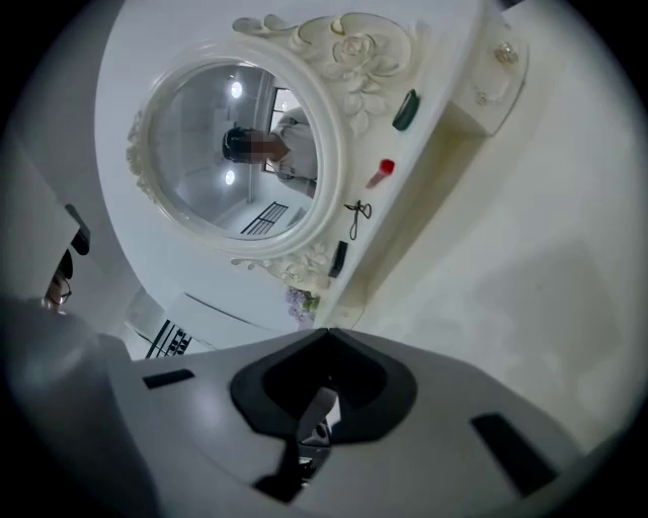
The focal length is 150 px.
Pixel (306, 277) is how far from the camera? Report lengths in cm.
43.2 cm
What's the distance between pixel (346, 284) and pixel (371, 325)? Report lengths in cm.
10.8 cm
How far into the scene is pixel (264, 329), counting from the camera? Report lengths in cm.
98.7 cm
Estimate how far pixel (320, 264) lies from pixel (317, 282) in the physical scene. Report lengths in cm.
5.3 cm
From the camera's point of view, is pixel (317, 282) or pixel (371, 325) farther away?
Pixel (317, 282)
